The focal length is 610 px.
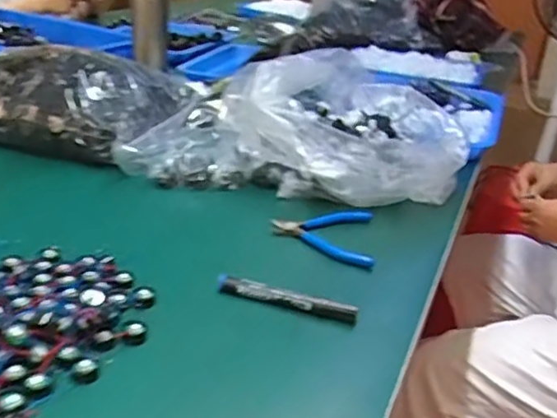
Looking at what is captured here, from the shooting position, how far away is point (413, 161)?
80.0 centimetres

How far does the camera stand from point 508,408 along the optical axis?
911 millimetres

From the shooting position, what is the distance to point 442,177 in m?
0.817

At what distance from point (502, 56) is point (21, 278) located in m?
1.823

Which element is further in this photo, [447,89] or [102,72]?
[447,89]

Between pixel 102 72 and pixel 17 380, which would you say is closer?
pixel 17 380

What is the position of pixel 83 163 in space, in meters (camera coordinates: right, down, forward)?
(-0.262, -0.061, 0.822)

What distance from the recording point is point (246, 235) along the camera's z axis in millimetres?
800

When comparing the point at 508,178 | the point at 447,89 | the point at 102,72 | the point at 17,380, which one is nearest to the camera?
the point at 17,380

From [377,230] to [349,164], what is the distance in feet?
0.291

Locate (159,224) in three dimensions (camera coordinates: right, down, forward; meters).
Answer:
(-0.155, 0.020, 0.795)

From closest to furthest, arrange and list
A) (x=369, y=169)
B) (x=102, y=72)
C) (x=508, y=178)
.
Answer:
(x=369, y=169), (x=102, y=72), (x=508, y=178)

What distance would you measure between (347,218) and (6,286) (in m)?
0.383

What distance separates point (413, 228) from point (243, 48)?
80.7 cm

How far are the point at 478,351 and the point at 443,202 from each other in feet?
0.865

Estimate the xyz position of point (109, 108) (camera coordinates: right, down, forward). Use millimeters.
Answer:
(-224, -134, 811)

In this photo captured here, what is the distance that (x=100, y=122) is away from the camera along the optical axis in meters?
0.794

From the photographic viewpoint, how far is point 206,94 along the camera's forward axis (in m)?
0.962

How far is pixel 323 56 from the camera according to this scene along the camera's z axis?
876mm

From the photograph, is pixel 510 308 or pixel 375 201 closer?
pixel 375 201

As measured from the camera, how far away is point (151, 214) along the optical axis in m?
0.792

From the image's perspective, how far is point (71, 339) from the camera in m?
0.480

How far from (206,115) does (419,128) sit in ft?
1.065
